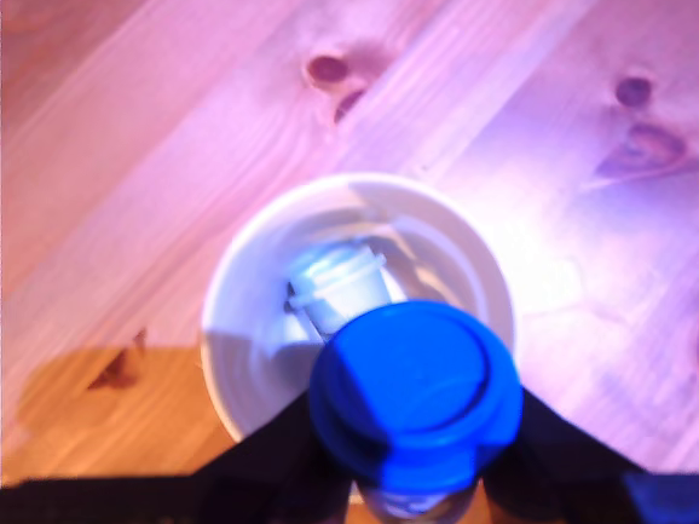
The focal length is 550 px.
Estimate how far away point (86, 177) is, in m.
0.220
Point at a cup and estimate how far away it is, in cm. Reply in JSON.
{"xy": [415, 387], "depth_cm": 7.7}
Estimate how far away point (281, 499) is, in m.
0.076
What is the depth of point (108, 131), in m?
0.222
